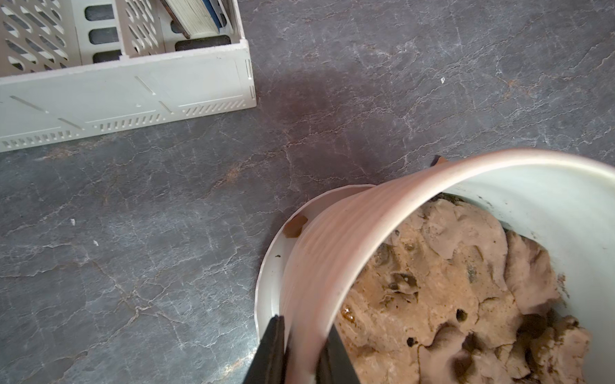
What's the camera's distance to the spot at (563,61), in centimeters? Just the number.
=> 32.0
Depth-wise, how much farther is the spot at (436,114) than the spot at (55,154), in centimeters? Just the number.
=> 6.6
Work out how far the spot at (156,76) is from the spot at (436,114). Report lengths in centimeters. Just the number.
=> 29.1
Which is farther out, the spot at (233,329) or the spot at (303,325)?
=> spot at (233,329)
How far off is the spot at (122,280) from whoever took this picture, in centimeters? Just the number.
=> 21.7
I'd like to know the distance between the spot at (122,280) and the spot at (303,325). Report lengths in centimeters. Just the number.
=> 23.5
